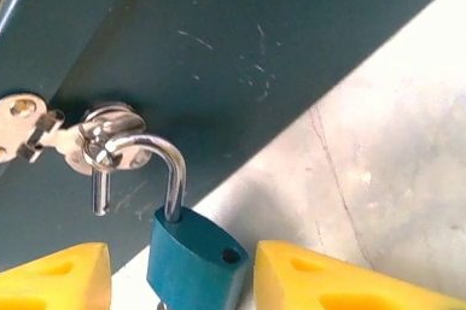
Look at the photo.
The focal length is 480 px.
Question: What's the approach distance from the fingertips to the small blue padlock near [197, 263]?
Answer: 6 millimeters

